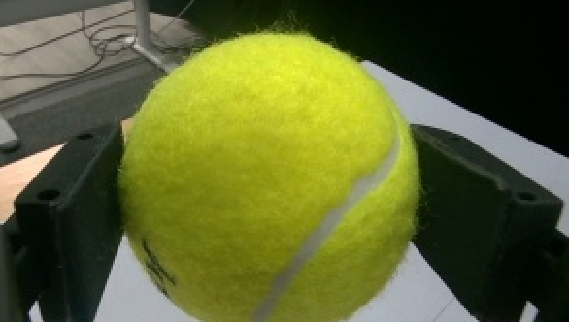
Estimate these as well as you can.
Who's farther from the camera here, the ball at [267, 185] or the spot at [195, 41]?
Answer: spot at [195, 41]
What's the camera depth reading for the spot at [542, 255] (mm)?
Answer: 81
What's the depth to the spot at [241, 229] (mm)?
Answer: 80
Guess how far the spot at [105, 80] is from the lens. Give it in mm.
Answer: 1843
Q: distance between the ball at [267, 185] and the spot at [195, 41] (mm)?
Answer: 2286
